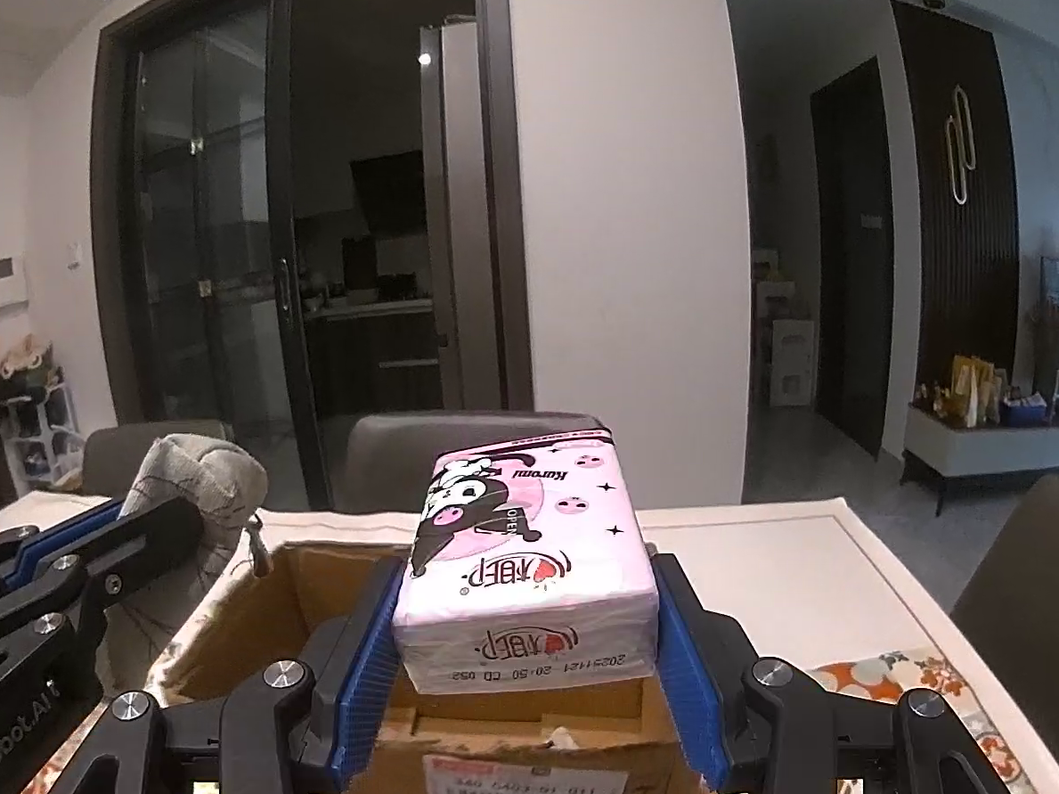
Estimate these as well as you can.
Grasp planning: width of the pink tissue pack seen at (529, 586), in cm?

Roughly 5.0cm.

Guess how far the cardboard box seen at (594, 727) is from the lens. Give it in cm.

Roughly 32.1cm.

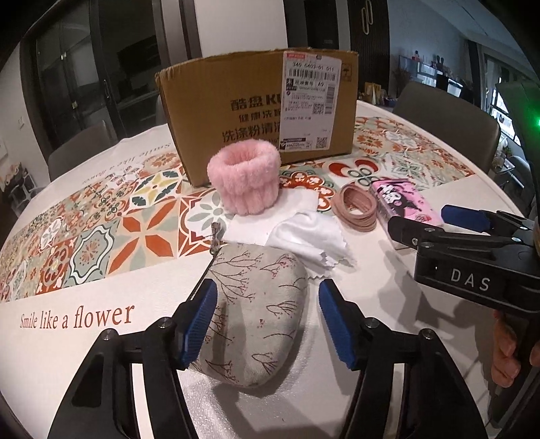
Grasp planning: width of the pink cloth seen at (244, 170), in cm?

Roughly 5.9cm.

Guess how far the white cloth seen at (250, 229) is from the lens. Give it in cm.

Roughly 18.4cm.

